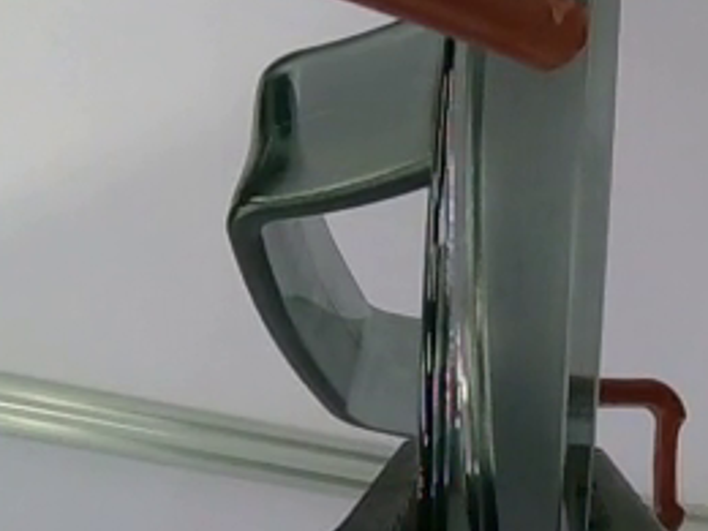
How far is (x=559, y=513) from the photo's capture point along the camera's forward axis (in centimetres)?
10.4

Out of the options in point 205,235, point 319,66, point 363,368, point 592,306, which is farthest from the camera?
point 205,235

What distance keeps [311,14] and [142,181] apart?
0.163 m

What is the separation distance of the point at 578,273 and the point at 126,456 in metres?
0.734

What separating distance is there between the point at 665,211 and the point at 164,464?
0.401 metres

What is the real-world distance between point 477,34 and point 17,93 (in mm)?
644

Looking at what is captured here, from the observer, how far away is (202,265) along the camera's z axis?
73.2 centimetres

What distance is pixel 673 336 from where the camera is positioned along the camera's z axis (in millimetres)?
689

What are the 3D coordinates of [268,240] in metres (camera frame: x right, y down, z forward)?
(-0.011, -0.003, 0.141)

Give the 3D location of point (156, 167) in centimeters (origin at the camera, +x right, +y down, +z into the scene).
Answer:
(-12.1, -6.0, 69.9)

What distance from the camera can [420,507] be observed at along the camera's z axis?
112 mm

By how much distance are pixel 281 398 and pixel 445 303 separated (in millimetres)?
682

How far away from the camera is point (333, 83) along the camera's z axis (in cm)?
13.4

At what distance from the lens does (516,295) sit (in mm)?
100

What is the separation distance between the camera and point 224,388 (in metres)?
0.782

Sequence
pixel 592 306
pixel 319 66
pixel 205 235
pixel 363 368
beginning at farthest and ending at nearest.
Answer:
1. pixel 205 235
2. pixel 363 368
3. pixel 319 66
4. pixel 592 306

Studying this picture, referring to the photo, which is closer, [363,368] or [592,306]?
[592,306]

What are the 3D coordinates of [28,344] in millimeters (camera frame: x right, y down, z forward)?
(-227, 58, 797)

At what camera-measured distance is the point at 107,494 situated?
2.515ft

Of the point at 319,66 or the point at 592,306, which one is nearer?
the point at 592,306

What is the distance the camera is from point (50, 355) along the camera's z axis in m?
0.798

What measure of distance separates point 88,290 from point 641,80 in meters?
0.397
